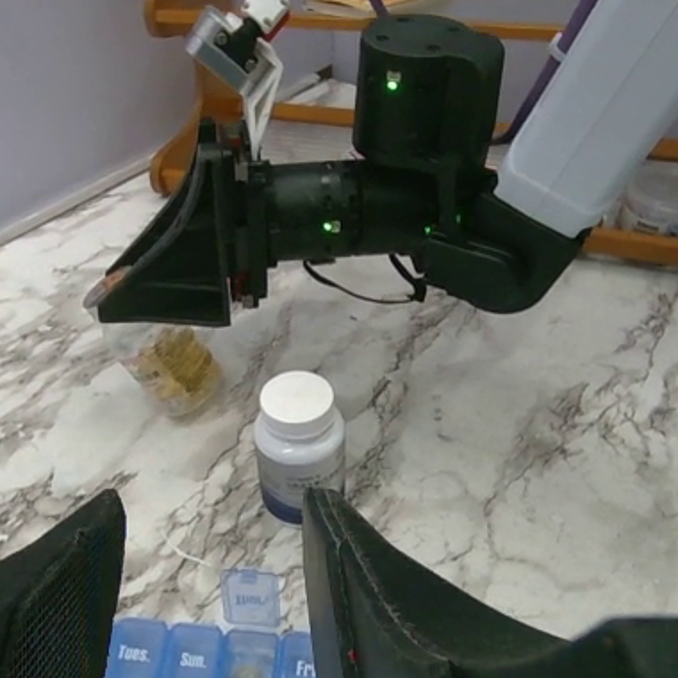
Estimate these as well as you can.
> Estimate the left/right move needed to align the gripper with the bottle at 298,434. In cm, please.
right: 3.5 centimeters
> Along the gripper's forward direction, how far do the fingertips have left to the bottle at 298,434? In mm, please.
142 millimeters
